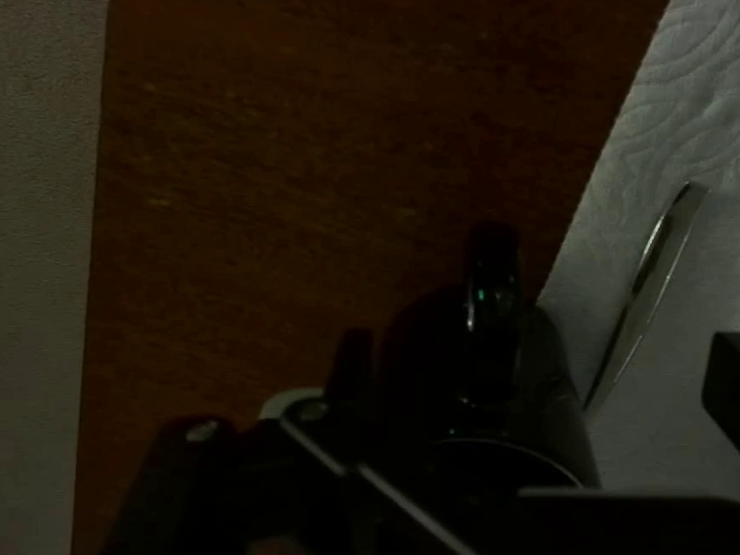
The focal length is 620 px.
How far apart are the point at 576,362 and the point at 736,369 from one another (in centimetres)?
11.8

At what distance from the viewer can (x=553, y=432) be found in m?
0.163

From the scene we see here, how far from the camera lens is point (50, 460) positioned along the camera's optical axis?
56.85 inches

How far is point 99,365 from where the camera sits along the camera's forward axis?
0.973 feet

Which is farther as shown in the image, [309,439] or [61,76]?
[61,76]

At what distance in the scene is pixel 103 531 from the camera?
13.61 inches

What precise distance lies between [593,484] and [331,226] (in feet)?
0.456

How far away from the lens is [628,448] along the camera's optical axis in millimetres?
269

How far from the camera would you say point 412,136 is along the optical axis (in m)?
0.229

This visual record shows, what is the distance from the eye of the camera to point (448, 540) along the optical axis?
78mm

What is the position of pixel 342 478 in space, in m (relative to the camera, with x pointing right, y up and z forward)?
(-0.004, -0.031, 0.096)

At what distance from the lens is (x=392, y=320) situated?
0.253 metres

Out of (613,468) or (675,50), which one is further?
(613,468)

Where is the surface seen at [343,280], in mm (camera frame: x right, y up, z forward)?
(-11, -1, 259)

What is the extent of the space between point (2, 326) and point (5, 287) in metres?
0.093

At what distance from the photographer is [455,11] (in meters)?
0.209

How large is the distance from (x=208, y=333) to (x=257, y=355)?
2.3cm

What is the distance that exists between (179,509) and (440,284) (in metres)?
0.173

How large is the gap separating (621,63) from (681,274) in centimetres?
8.2

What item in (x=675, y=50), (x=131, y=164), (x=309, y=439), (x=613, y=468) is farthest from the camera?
(x=613, y=468)

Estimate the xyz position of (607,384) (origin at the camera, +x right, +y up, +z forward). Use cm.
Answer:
(10.0, -4.5, 25.6)

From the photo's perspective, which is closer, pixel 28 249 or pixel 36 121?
pixel 36 121

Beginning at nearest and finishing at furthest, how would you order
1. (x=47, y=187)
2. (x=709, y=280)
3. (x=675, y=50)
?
(x=675, y=50) < (x=709, y=280) < (x=47, y=187)
